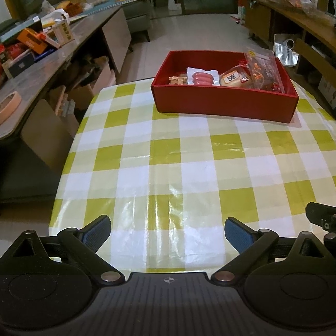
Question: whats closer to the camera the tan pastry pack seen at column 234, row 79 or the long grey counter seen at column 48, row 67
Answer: That's the tan pastry pack.

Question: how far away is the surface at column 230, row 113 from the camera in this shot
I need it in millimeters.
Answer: Close to 353 millimeters.

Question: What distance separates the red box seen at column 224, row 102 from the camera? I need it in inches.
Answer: 13.2 inches.

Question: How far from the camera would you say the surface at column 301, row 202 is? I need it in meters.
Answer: I'd say 0.245 meters.

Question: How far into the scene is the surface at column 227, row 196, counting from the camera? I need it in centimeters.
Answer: Somewhere near 27.6 centimeters.

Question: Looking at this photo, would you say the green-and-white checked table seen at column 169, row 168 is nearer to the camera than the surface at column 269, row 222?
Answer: No.

